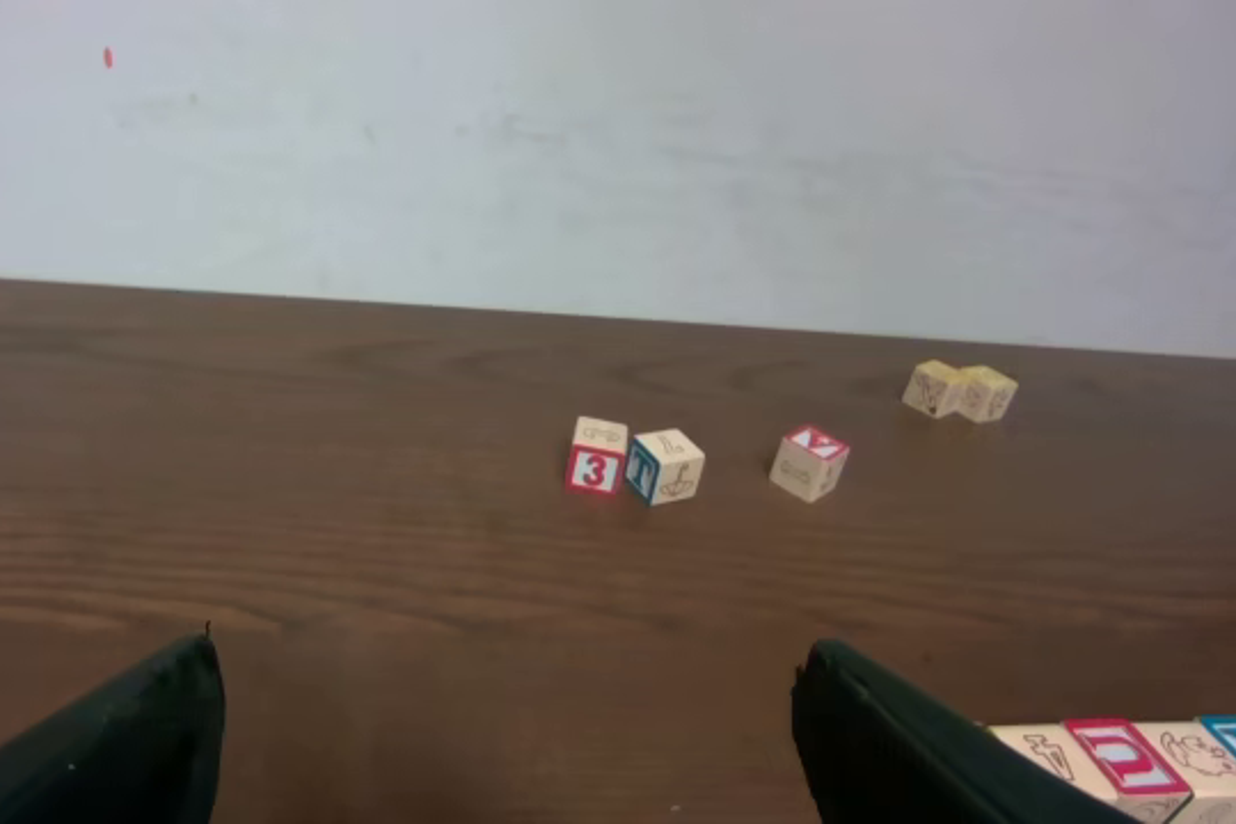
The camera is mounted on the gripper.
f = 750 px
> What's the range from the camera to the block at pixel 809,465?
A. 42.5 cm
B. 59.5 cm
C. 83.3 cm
A.
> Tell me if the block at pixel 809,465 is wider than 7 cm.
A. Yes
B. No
B.
